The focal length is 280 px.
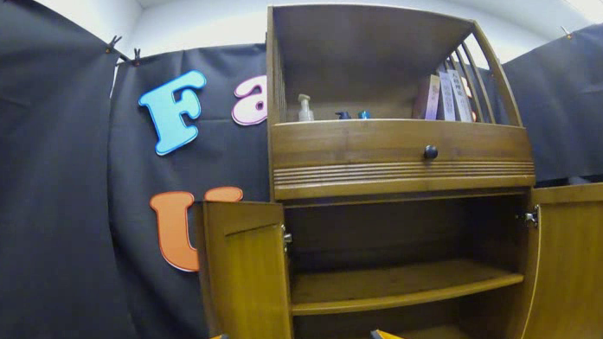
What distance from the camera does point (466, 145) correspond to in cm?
44.0

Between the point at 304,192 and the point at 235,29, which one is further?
the point at 235,29

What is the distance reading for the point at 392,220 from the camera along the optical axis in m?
0.722

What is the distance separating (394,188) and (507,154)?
26.2 centimetres

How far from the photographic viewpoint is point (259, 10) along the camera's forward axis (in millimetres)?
1040

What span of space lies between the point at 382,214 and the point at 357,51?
539 mm

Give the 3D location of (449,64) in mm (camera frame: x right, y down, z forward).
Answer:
(447, -395, 721)

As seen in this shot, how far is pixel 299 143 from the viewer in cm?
45.5

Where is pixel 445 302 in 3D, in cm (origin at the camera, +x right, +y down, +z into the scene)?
(47.6, 46.7, 71.0)

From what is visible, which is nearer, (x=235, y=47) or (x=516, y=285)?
(x=516, y=285)

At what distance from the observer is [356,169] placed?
1.439ft

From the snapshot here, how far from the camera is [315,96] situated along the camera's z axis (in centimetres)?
83.1

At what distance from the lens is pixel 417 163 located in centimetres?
43.6

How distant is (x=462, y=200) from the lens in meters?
0.722

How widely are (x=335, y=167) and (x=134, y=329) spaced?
84.6cm

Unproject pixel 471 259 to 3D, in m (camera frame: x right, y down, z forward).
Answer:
(0.466, 0.256, 0.615)

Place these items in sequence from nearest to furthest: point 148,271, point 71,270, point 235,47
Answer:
point 71,270 → point 148,271 → point 235,47

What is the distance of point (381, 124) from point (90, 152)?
834 millimetres

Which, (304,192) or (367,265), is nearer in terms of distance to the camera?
(304,192)

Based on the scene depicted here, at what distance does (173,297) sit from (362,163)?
2.471 ft

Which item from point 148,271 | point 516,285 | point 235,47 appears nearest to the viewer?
point 516,285

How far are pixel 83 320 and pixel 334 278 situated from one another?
726 millimetres

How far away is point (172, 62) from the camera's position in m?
0.920
